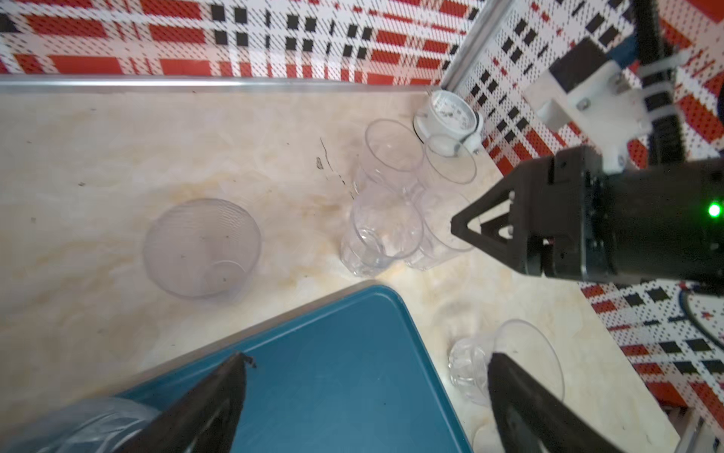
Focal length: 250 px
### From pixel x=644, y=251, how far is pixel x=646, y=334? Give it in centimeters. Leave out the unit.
52

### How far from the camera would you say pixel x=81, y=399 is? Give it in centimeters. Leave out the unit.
20

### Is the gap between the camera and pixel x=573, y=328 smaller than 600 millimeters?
yes

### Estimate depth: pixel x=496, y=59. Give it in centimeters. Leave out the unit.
56

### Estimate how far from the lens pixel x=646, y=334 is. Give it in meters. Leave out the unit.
0.45

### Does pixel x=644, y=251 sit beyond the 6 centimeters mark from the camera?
yes

